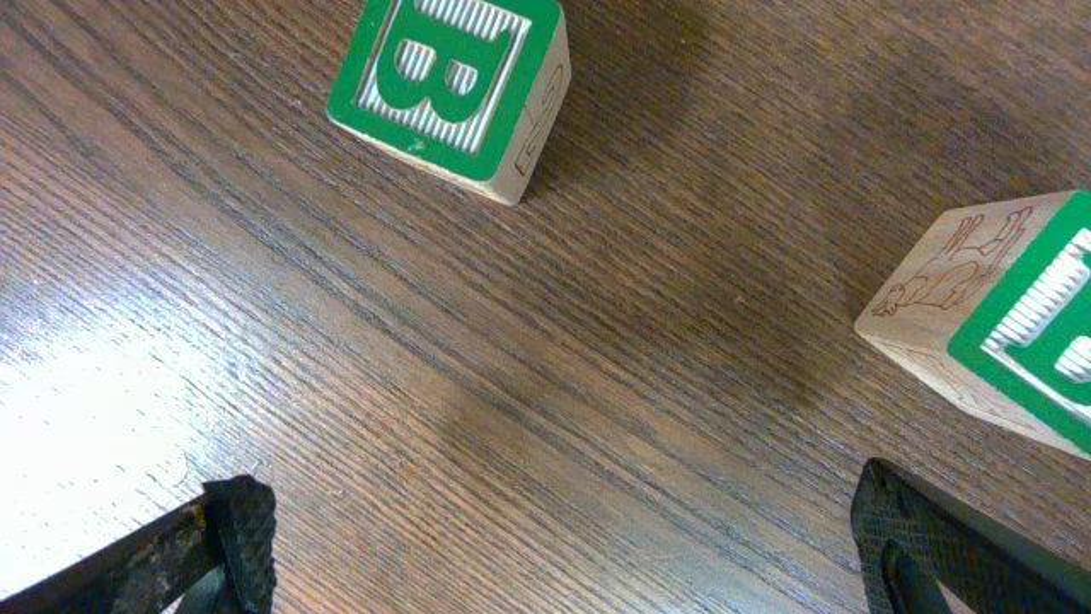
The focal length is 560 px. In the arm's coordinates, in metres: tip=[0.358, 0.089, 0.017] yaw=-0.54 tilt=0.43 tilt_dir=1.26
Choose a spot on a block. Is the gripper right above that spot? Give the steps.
Block: at (452, 82)
Spot straight below the gripper: (554, 460)
Offset right in the image ~ -0.013 m
Offset up in the image ~ 0.069 m
Image right, in the arm's axes = (cos(yaw), sin(yaw)) = (cos(-0.54), sin(-0.54)) = (0.858, -0.514)
Image up, in the arm's axes = (-sin(yaw), cos(yaw)) = (0.514, 0.858)
Move = offset right * image right + offset up * image up = -0.013 * (0.858, -0.514) + 0.069 * (0.514, 0.858) = (0.024, 0.066) m
New position = tip + move = (0.358, 0.089) + (0.024, 0.066) = (0.382, 0.155) m
Length of the move = sqrt(0.024**2 + 0.066**2) = 0.070 m
Lined up (within 0.02 m)? 0.070 >= 0.02, so no
